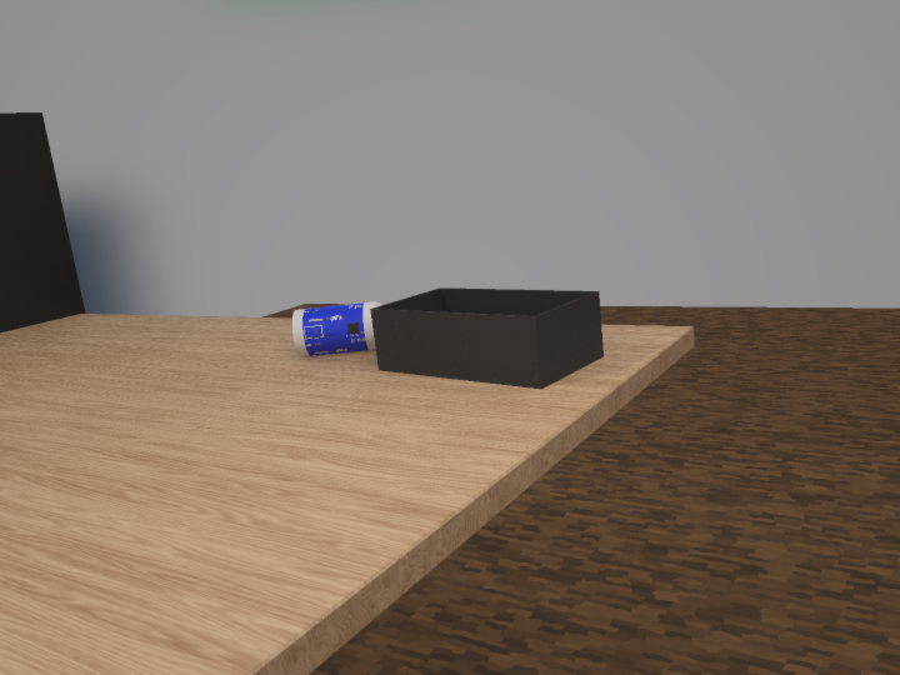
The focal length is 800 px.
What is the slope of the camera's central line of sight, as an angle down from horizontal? 13°.
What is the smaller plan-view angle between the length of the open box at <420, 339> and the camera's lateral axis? 39°.
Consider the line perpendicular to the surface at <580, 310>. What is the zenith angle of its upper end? 90°.
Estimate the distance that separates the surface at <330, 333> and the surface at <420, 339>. 201 mm.
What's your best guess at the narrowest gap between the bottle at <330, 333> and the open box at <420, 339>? 36 mm.
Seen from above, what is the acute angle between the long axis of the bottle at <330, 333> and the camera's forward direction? 87°.
